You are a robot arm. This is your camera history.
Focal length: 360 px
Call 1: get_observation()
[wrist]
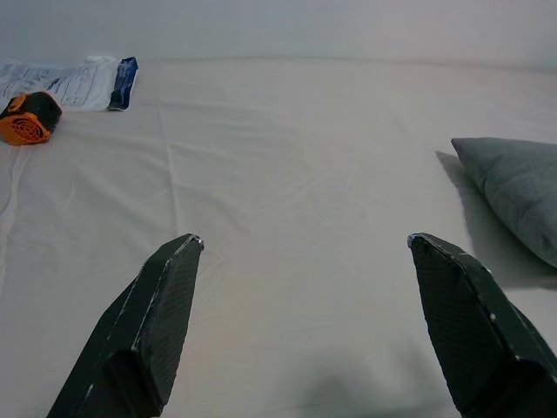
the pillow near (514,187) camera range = 453 millimetres
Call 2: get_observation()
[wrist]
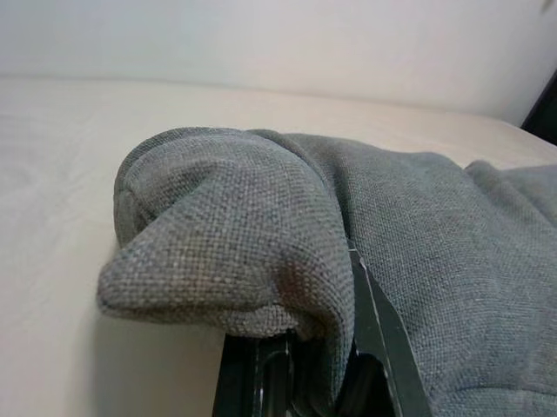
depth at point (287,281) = 61 millimetres
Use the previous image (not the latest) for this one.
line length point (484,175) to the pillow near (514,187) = 57 millimetres
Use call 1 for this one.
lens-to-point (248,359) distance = 373 millimetres
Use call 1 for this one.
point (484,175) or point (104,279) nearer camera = point (104,279)
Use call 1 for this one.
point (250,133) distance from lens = 660 millimetres
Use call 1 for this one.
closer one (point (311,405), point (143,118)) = point (311,405)
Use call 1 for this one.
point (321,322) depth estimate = 401 millimetres
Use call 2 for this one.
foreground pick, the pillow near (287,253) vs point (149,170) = the pillow near (287,253)
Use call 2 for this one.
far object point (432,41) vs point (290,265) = point (432,41)
